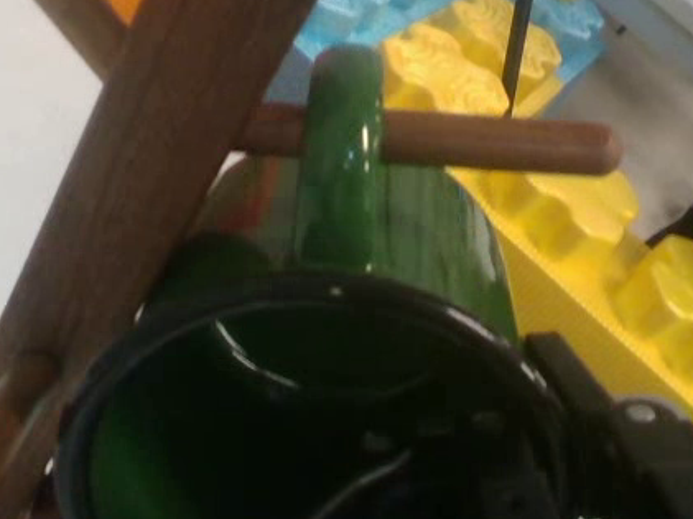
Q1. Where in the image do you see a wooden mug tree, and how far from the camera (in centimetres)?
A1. <176, 145>, 16.1 centimeters

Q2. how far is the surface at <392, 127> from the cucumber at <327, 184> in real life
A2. not in frame

